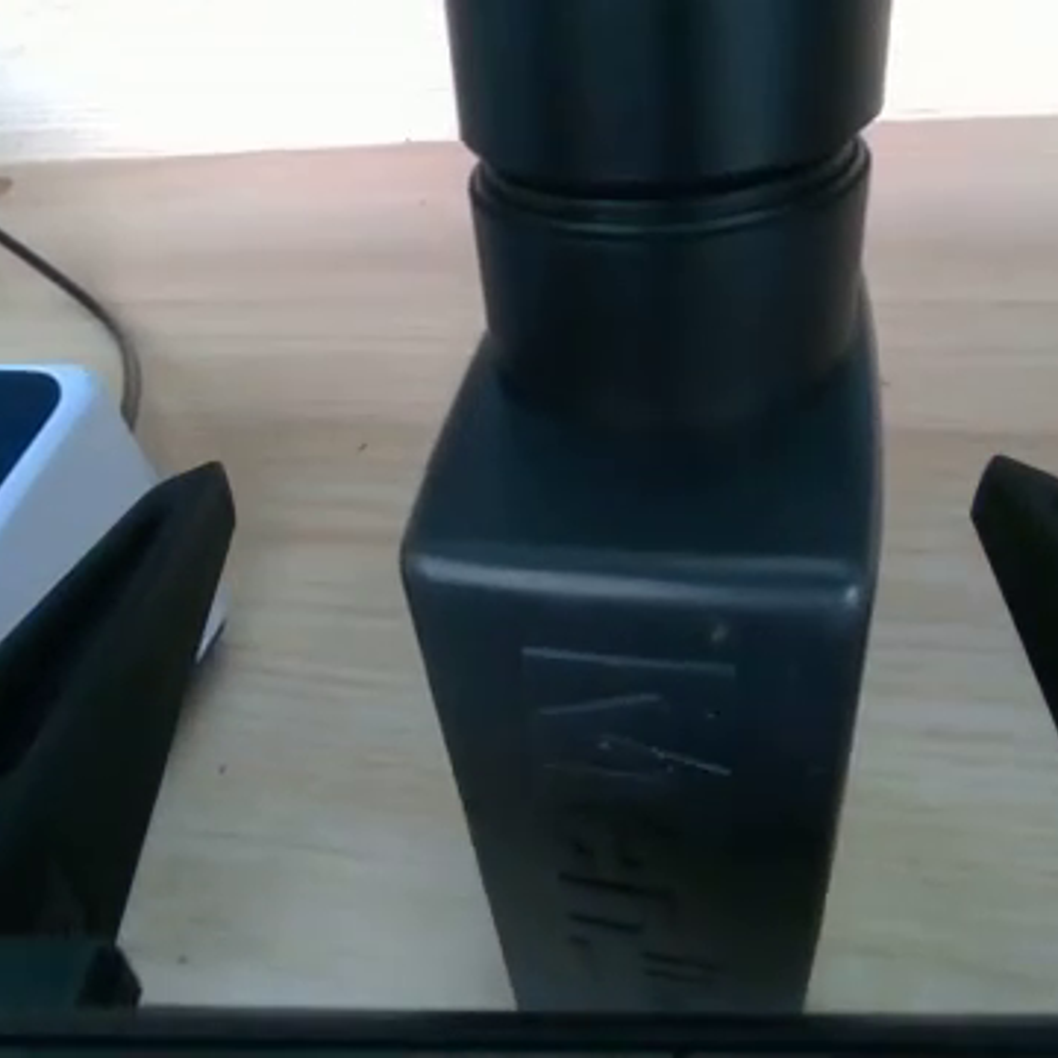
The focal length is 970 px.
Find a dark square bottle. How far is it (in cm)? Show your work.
Position in the image: (650, 677)
Endpoints: (416, 500), (881, 508)
Apparent span = sqrt((881 - 416)^2 + (508 - 500)^2) = 465 px
Real span: about 3.4 cm
Distance from the camera = focal length * real span / apparent span = 970 * 3.4 / 465 = 7.1 cm
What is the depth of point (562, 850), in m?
0.085
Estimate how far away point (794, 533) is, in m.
0.065
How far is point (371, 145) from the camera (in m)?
0.433
